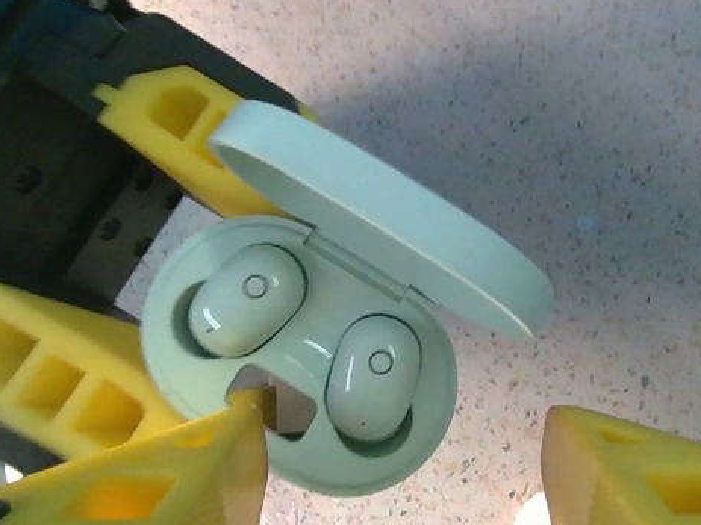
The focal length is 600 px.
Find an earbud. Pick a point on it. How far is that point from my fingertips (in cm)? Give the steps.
Where the fingertips would meet: pixel (403, 437), depth ≈ 9.3 cm
Earbud: pixel (252, 295), depth ≈ 9.9 cm
Forward = object depth - fingertip depth = 9.9 - 9.3 = 0.6 cm
Right of the fingertips ≈ -2.5 cm
Down from the fingertips ≈ -2.2 cm
Straight-line distance = √(forward² + right² + down²) = √(0.6² + (-2.5)² + (-2.2)²) = 3.4 cm
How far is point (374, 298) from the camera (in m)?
0.11
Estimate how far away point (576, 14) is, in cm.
32.0
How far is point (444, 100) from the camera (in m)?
0.32
